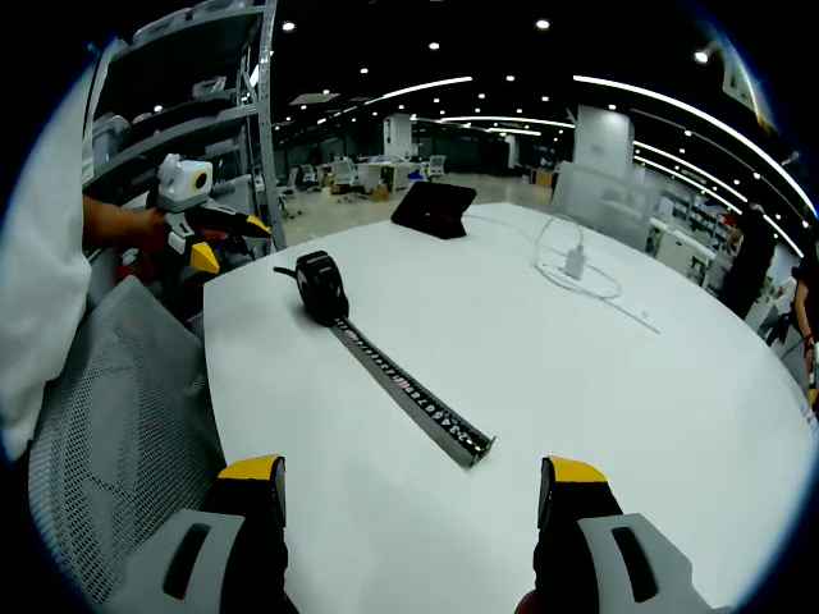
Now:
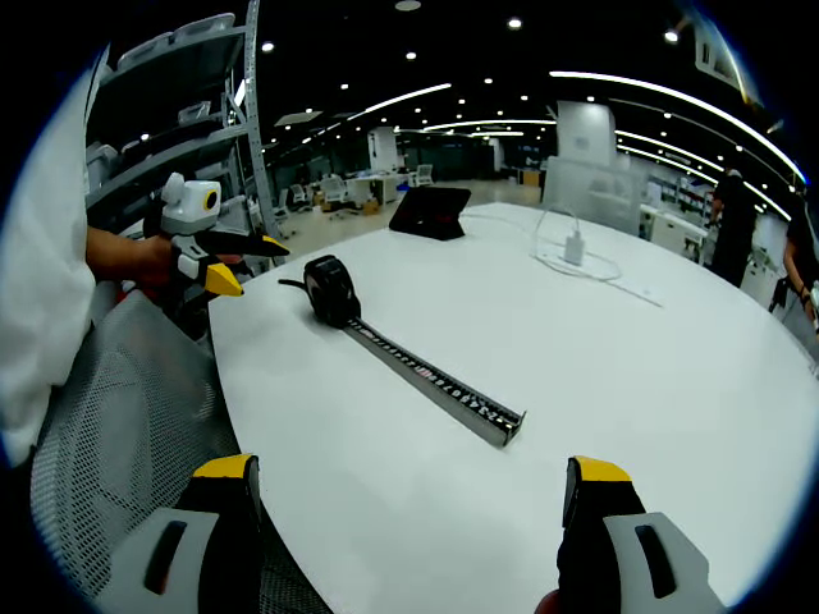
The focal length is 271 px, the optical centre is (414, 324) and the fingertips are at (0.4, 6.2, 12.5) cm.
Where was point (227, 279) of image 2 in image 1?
[208, 259]
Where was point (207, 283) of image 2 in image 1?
[192, 260]
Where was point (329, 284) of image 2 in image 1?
[318, 282]
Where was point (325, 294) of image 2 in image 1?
[313, 292]
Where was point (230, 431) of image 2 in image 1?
[214, 418]
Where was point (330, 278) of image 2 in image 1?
[319, 276]
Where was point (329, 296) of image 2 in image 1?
[317, 294]
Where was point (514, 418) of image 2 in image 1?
[483, 441]
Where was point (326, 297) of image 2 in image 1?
[314, 295]
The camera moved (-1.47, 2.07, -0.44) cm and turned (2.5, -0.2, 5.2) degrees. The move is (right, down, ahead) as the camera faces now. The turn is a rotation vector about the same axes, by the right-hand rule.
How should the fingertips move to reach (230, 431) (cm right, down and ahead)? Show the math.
Same point in image 1: (214, 418)
Lens distortion: too large to triangulate
Estimated depth ~ 24.9 cm
Right of the camera ~ -21.7 cm
Down from the camera ~ 12.7 cm
Offset = (right, down, depth) - fingertips = (-21.7, 12.7, 24.9) - (0.4, 6.2, 12.5) = (-22.1, 6.5, 12.4) cm
Between the fingers? no
